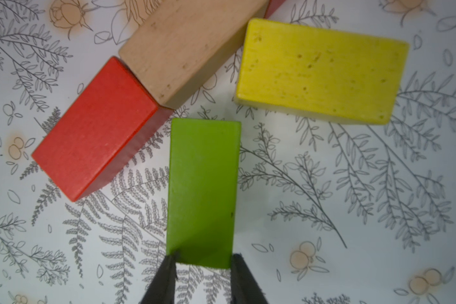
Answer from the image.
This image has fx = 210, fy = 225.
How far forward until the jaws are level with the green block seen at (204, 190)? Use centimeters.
roughly 0.9 cm
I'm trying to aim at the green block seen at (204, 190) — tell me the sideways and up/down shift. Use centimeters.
0.1 cm to the right, then 3.2 cm up
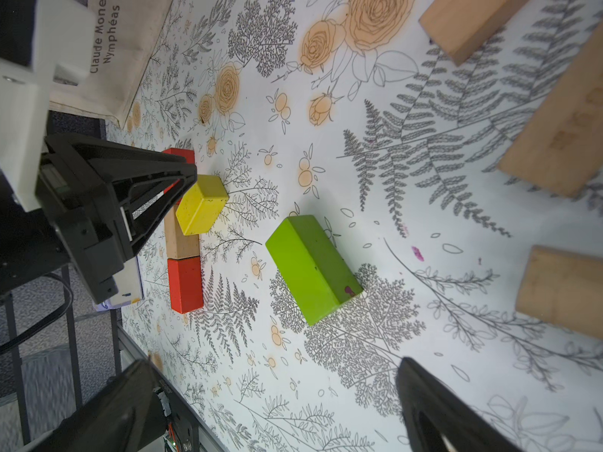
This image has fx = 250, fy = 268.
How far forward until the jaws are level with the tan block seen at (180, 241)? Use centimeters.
roughly 19.3 cm
